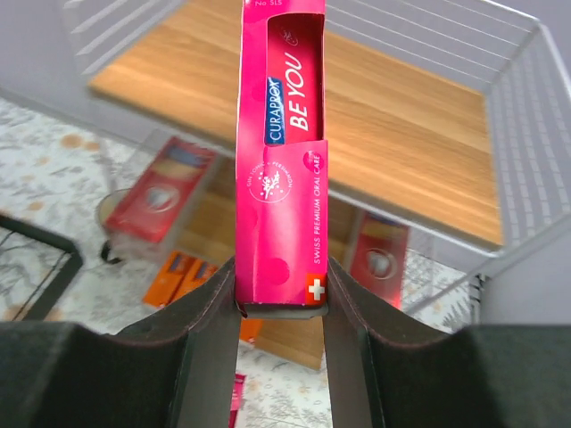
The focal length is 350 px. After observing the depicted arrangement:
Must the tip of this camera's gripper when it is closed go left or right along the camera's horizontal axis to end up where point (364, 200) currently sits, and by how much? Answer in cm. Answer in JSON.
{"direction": "right", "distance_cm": 5.3}

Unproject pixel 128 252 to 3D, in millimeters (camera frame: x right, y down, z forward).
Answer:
(-151, 34, 337)

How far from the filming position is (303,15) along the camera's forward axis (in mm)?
149

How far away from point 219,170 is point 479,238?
28.8 centimetres

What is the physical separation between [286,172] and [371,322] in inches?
2.65

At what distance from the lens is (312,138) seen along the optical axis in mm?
142

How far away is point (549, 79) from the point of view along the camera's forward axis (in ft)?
0.825

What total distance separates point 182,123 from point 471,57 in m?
0.274

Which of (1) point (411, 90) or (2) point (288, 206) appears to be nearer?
(2) point (288, 206)

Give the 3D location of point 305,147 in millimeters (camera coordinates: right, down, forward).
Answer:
(7, -27, 132)

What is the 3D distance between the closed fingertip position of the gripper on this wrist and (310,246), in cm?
2.9

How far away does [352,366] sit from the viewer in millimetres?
76

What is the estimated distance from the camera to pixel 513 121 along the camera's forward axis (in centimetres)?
27.6

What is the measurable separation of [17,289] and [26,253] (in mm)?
61

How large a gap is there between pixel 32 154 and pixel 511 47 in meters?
0.775

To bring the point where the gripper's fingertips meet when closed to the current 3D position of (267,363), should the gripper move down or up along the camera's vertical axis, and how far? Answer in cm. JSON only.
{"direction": "down", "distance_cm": 21.0}

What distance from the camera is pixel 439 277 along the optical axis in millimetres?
720

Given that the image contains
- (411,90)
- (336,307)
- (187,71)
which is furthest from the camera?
(411,90)

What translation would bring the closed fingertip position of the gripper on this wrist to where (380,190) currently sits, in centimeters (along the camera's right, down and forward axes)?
(6.4, -3.7, 8.1)

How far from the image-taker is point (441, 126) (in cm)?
29.0

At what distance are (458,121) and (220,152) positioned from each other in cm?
20.7

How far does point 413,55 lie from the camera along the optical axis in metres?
0.336

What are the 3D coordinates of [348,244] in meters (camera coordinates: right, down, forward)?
(0.071, 0.031, 0.400)

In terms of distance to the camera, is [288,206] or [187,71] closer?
[288,206]

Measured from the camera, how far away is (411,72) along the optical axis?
1.081 ft

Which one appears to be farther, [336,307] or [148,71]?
[148,71]

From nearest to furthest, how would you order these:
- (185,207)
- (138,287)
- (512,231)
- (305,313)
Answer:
(305,313) → (512,231) → (185,207) → (138,287)
